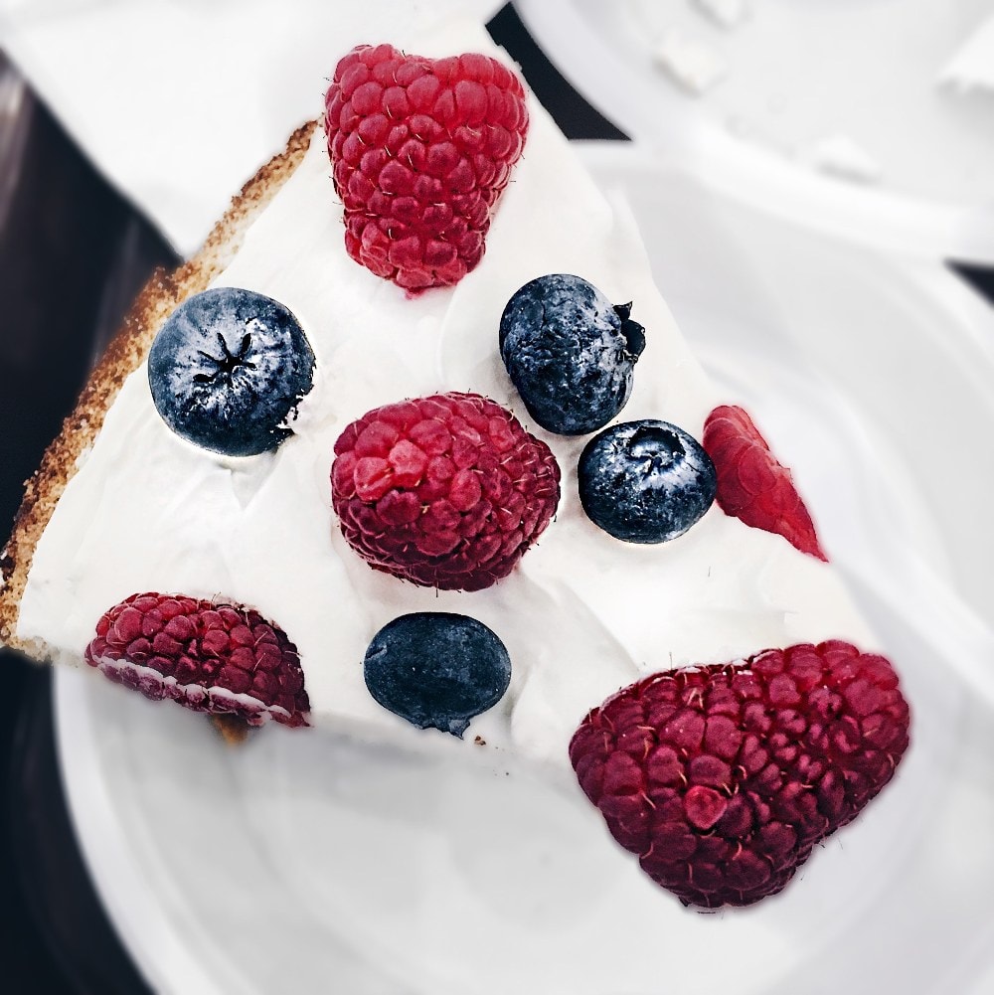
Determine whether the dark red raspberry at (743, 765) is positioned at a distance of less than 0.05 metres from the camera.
No
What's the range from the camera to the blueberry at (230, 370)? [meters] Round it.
0.11 metres
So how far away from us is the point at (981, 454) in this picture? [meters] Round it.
0.16 metres
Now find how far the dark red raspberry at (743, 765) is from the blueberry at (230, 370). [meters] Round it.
0.05 metres
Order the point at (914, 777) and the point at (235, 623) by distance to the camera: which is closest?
The point at (235, 623)
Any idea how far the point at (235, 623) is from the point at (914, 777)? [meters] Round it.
0.08 metres
